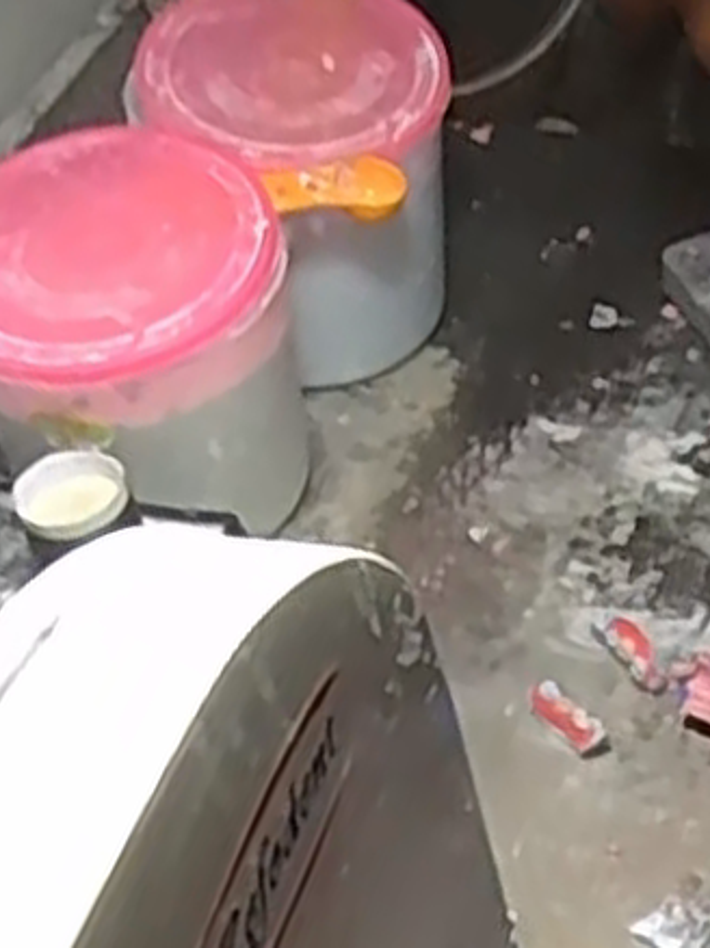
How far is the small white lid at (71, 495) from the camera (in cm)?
60.2
